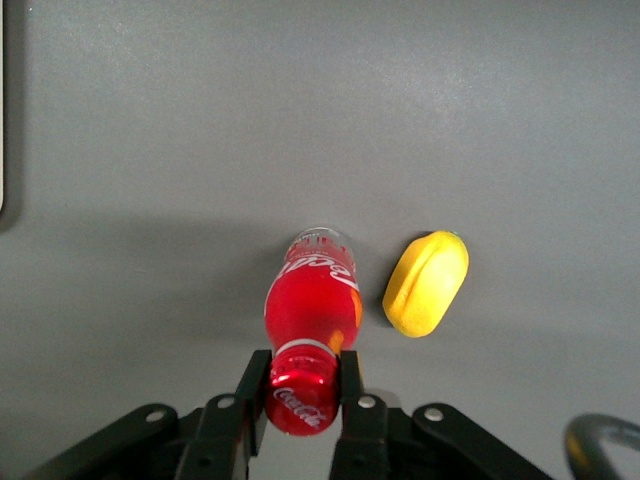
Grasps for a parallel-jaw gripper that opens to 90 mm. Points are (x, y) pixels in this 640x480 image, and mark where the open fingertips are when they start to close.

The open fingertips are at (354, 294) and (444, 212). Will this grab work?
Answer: No

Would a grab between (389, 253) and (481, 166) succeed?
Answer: No

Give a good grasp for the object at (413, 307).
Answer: [[378, 316], [465, 234]]

